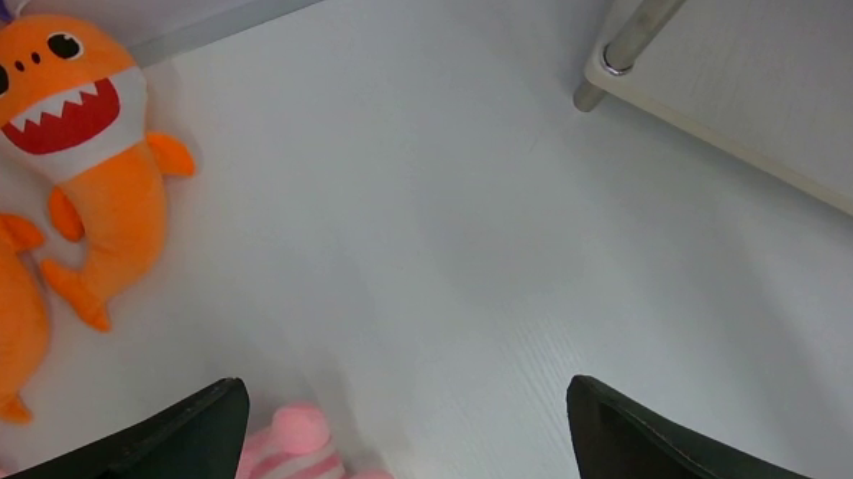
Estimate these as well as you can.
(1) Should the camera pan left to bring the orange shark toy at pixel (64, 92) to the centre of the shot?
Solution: yes
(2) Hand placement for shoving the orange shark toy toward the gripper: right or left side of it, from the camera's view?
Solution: left
